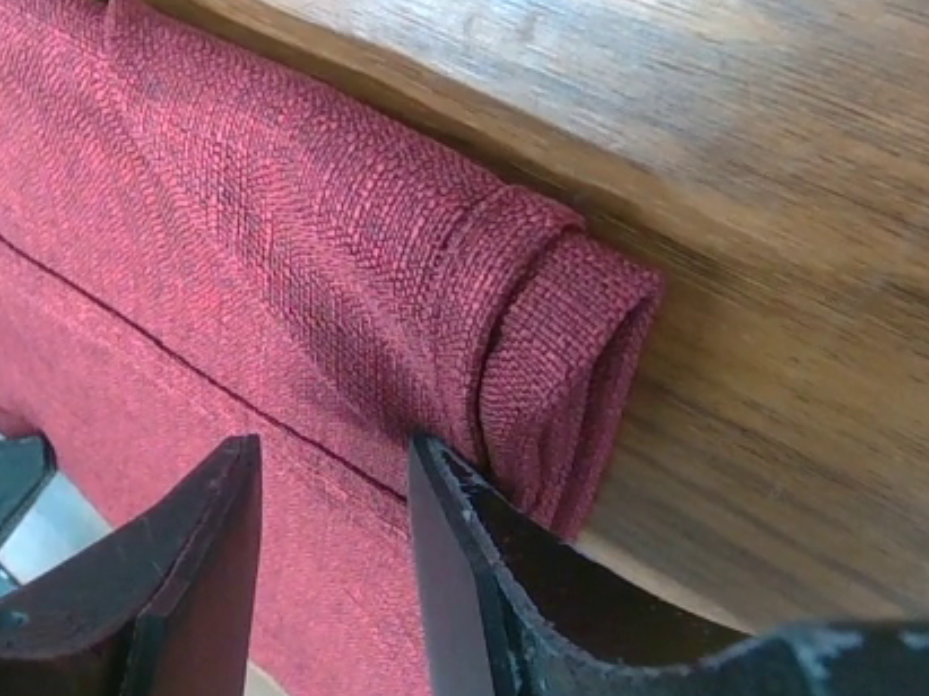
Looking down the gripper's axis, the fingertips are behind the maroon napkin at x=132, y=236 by 43mm.
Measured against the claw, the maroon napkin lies left.
